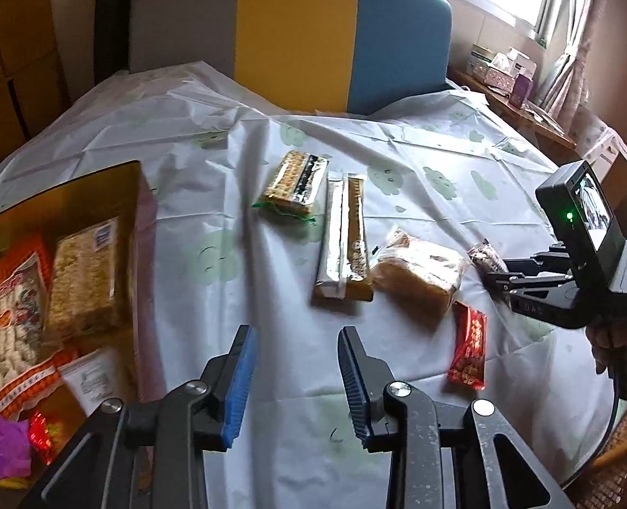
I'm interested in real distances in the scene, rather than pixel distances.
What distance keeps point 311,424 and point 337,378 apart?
0.036m

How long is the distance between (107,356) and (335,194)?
0.252 m

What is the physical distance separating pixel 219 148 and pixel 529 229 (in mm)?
443

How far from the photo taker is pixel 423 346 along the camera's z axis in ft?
0.675

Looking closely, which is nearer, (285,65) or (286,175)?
(286,175)

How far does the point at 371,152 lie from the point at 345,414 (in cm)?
31.7

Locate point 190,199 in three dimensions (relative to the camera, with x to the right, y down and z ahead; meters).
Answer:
(-0.124, -0.056, 0.268)

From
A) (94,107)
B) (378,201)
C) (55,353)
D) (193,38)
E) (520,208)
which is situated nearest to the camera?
(55,353)

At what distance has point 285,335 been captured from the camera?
0.641 feet

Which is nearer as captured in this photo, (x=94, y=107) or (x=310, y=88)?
(x=94, y=107)

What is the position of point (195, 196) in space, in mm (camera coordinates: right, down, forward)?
(-120, -59, 271)

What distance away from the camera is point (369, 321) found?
21.3 centimetres

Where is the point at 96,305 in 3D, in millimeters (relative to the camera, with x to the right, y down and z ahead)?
(-150, 36, 156)

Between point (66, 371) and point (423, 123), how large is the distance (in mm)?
971

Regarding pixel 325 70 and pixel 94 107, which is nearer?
pixel 94 107

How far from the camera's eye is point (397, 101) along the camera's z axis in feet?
2.879

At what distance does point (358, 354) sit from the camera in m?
0.095

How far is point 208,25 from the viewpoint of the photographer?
2.071 ft

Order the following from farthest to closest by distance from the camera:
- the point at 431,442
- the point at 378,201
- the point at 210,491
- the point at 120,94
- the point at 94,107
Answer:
the point at 120,94, the point at 94,107, the point at 378,201, the point at 210,491, the point at 431,442

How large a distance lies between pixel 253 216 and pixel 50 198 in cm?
22.7

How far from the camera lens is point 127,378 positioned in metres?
0.143

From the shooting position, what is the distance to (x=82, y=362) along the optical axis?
13.6 centimetres

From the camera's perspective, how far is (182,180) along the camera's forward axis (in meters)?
0.283
